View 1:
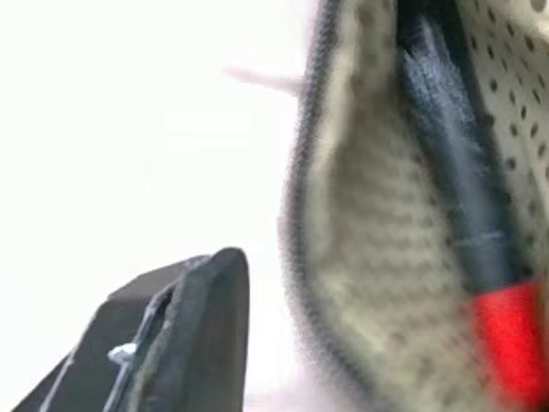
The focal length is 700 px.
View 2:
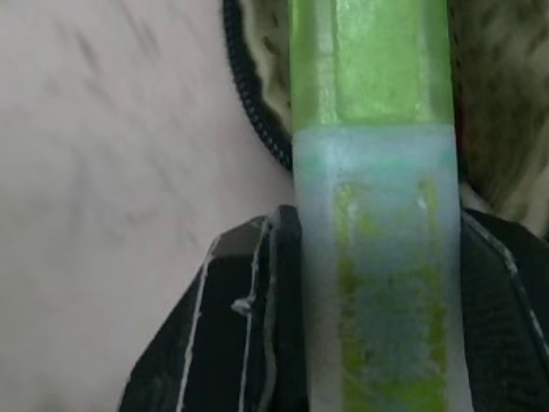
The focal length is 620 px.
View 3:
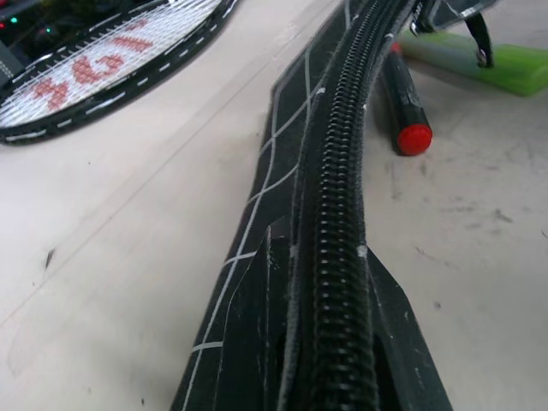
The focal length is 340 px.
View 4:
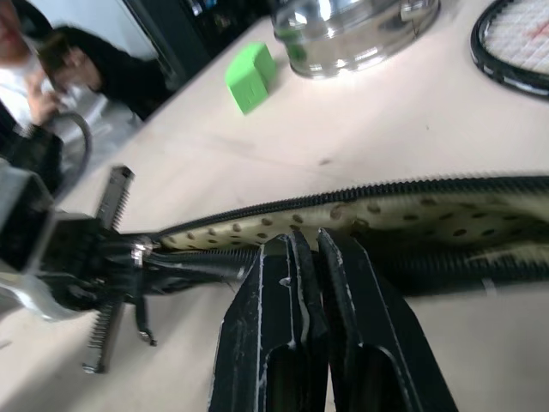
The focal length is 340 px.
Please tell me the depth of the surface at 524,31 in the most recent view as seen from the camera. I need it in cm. 28.7 centimeters.
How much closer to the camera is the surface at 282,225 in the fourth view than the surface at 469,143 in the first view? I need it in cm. 6.0 centimeters.
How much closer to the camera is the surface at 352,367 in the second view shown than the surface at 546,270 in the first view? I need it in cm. 6.9 centimeters.
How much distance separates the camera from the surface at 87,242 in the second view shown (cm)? 15.9 centimeters.
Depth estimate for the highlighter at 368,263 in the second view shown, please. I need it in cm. 8.8 centimeters.
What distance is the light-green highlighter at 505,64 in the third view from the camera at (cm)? 19.4 centimeters.
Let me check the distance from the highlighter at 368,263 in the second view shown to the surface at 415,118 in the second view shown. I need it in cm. 2.2 centimeters.
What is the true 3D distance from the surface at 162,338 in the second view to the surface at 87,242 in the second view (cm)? 9.6 centimeters.
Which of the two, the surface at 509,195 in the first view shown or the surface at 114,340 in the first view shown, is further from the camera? The surface at 509,195 in the first view shown.
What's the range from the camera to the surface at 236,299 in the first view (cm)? 9.2 centimeters.
